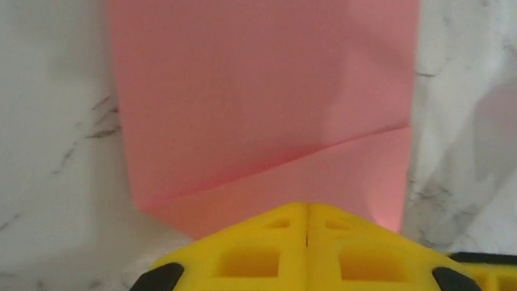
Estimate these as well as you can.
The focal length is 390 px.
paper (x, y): (266,15)
